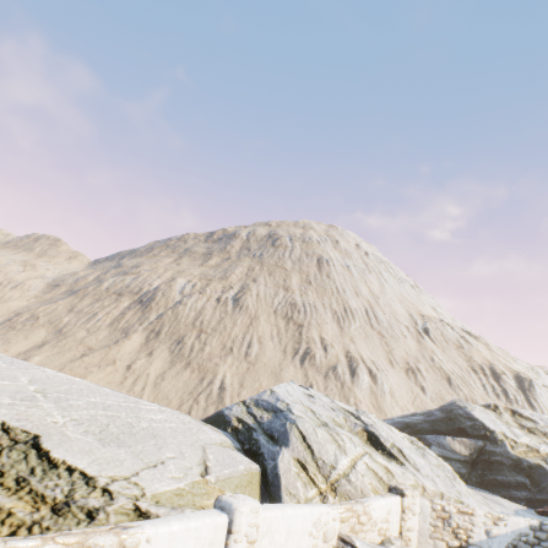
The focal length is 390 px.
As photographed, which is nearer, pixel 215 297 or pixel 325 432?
pixel 325 432

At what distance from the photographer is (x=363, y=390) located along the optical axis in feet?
140

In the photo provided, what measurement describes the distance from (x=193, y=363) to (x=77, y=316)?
2122 cm

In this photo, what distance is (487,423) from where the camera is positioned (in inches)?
937

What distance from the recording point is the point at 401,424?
88.6ft

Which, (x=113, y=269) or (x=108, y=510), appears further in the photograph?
(x=113, y=269)

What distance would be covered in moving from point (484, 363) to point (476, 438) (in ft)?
119

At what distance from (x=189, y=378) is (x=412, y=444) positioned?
93.4ft

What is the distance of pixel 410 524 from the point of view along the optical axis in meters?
10.6

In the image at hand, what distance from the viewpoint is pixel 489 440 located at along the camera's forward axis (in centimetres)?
2323

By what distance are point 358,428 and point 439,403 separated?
1346 inches

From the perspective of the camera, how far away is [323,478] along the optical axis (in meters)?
11.4

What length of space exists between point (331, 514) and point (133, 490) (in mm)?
4481

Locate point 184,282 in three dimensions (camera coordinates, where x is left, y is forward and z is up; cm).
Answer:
(1475, 6487, -177)

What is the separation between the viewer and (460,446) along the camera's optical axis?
2281 cm

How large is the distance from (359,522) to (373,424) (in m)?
7.29

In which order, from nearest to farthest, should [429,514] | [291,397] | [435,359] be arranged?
1. [429,514]
2. [291,397]
3. [435,359]

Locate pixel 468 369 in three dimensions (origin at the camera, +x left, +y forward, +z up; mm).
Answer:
(-27100, 53469, -13530)

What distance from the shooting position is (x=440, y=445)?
900 inches

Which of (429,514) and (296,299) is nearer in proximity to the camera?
(429,514)

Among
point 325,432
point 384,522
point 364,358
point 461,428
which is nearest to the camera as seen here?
point 384,522

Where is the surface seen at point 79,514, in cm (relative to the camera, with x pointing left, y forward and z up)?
(379, 721, -470)

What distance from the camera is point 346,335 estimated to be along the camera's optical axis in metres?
54.1
